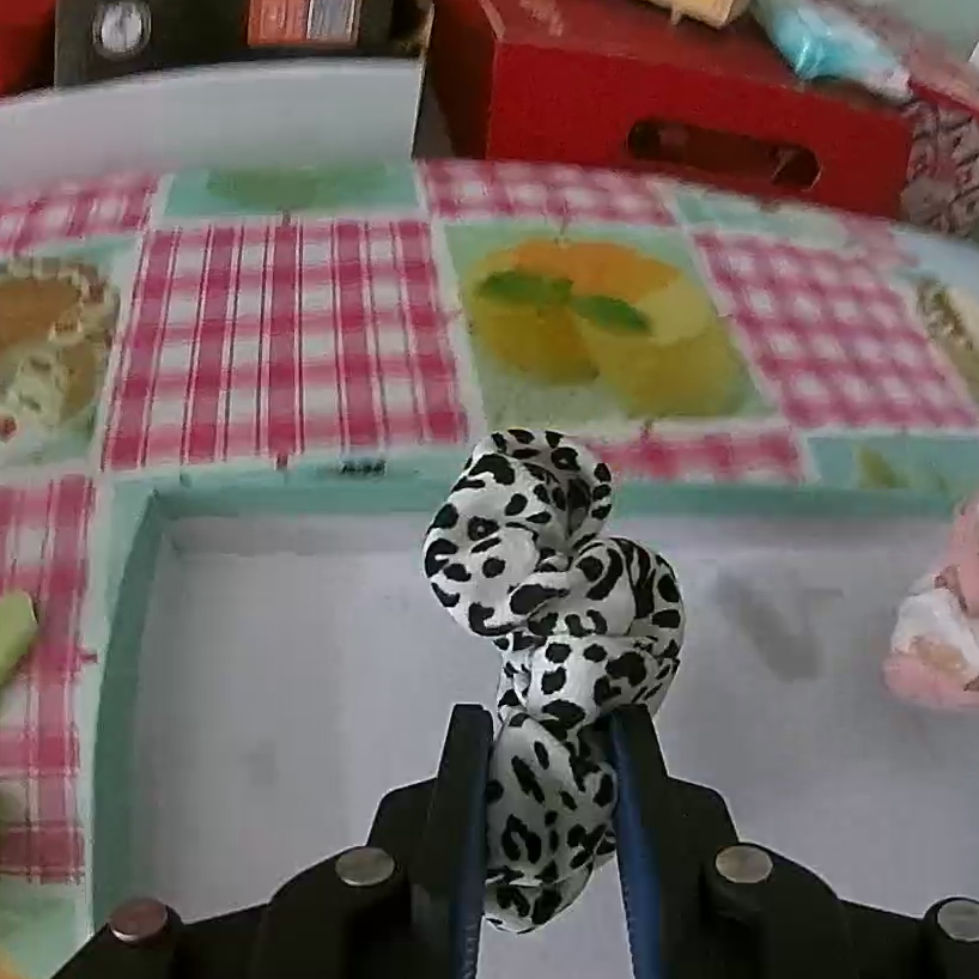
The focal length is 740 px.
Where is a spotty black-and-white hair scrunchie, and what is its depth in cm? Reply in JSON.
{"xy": [581, 610], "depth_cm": 11.1}
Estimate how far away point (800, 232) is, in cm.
35.7
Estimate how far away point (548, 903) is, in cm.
11.1
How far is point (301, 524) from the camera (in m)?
0.190
